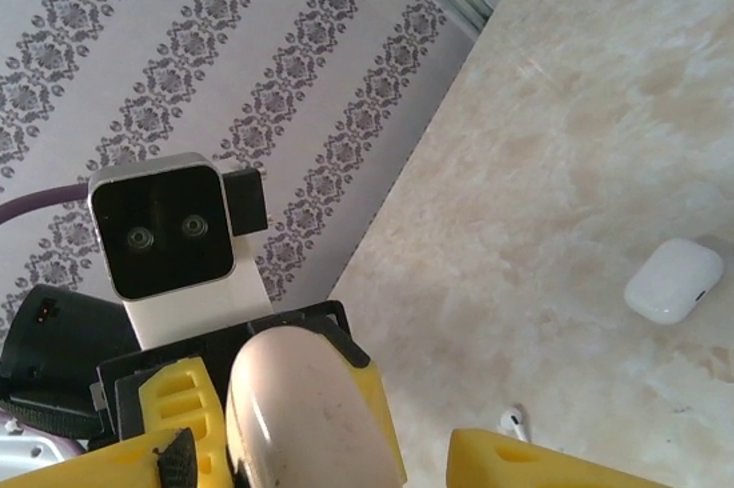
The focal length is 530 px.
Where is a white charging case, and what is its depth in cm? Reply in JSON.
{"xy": [683, 270], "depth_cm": 34.8}
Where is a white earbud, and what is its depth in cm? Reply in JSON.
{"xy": [511, 423], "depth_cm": 40.5}
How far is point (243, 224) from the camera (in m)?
0.191
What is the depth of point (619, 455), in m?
0.341
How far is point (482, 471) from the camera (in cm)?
7.5
